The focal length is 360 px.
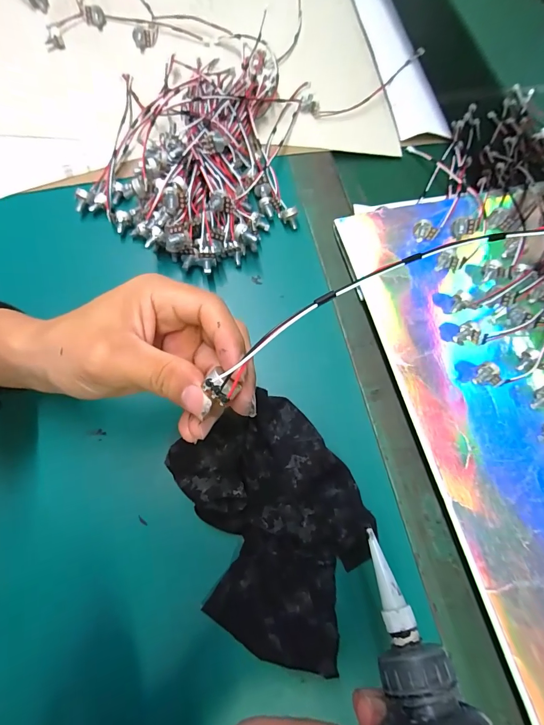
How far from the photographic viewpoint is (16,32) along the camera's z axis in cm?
42.8

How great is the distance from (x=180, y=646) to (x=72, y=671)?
73 mm

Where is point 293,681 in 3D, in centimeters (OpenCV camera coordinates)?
(1.4, 21.8, 24.6)

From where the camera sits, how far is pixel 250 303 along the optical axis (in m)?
0.338

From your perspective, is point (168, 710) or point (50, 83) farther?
point (50, 83)

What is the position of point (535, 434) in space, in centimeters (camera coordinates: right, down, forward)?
(21.1, 5.8, 28.8)

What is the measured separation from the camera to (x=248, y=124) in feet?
1.238

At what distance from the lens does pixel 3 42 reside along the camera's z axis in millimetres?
420

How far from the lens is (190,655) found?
264 millimetres

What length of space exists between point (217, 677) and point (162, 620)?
0.060 meters

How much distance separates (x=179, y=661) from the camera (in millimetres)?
261

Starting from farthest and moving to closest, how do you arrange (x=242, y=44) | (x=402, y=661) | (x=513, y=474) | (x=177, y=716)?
(x=242, y=44) > (x=513, y=474) > (x=177, y=716) > (x=402, y=661)

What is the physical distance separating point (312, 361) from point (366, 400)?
2.35 inches

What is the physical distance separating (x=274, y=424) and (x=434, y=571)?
162 millimetres

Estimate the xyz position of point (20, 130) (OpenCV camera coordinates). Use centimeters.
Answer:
(-26.7, -24.6, 38.1)

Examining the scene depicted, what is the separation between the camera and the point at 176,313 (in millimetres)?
185

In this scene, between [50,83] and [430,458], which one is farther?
[50,83]

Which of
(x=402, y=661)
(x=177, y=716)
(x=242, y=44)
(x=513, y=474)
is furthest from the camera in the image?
(x=242, y=44)

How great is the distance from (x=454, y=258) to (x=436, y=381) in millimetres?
115

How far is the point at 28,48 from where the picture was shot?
423mm

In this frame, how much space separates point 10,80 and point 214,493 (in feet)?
1.664

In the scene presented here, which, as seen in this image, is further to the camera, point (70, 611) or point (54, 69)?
point (54, 69)

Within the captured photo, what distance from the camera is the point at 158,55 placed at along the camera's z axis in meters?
0.433
